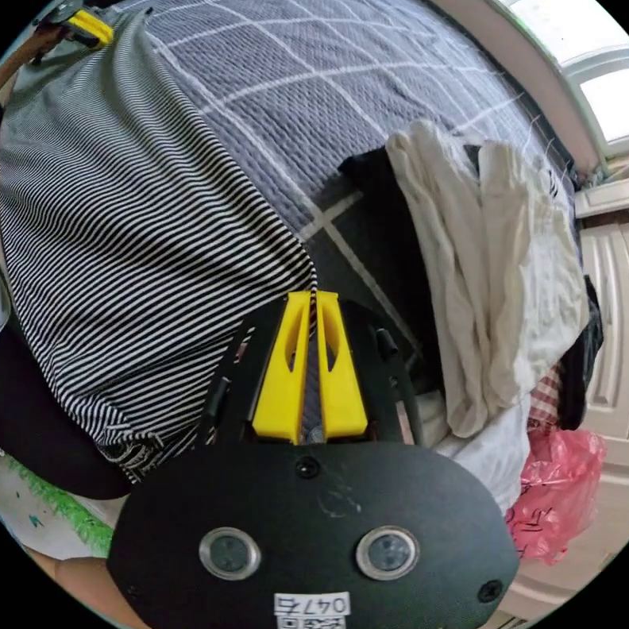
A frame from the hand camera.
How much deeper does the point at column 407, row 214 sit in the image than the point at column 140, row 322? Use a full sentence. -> In this image, the point at column 407, row 214 is behind the point at column 140, row 322 by roughly 2.3 centimetres.
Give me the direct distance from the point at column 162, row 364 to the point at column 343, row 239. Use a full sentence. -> Between the point at column 162, row 364 and the point at column 343, row 239, the distance is 18.4 centimetres.
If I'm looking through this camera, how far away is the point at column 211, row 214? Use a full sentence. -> The z-distance from the camera to the point at column 211, row 214 is 15.1 centimetres.
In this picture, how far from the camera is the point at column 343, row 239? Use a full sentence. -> From the look of it, the point at column 343, row 239 is 19.6 centimetres from the camera.
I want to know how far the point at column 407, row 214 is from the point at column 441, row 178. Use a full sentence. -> Measured point to point, the point at column 407, row 214 and the point at column 441, row 178 are 4.1 centimetres apart.
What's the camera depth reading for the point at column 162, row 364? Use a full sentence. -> The camera is separated from the point at column 162, row 364 by 14.4 centimetres.
